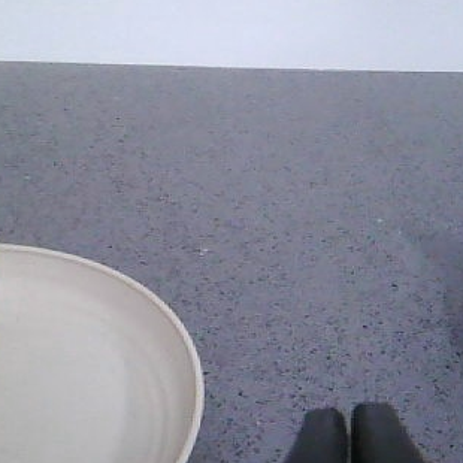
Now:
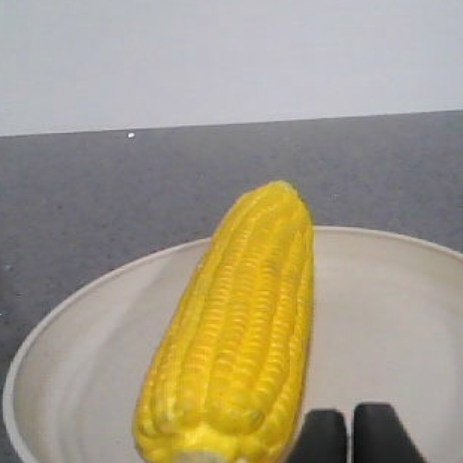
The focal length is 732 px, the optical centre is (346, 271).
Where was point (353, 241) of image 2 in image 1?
[35, 257]
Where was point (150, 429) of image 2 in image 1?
out of view
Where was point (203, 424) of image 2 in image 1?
out of view
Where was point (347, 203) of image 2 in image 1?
[39, 188]
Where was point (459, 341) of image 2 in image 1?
[132, 375]
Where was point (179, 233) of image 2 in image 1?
out of view
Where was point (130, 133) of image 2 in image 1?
out of view
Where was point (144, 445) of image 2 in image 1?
out of view
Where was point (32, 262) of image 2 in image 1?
out of view
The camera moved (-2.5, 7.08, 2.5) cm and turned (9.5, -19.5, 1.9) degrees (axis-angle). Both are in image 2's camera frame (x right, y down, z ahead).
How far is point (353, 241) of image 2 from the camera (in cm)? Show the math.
In image 1: (35, 257)
Lens distortion: small
Corrected for the turn = (35, 257) rotated by (-9.5, 19.5, -1.9) degrees = (301, 382)
Shift in y = 382 − 241 = 141 px
Pixels from centre = 382 − 271 = 111 px
Depth = (focal length × move down − pixels from centre × move ahead) ÷ shift = (732 × 7.08 − 111 × 2.5) ÷ 141 = (5182.56 − 277.5) ÷ 141 = 4905.06 ÷ 141 = 34.8 cm
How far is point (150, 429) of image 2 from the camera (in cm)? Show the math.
In image 1: out of view, so can't triangulate
Estimated depth ≈ 21.9 cm
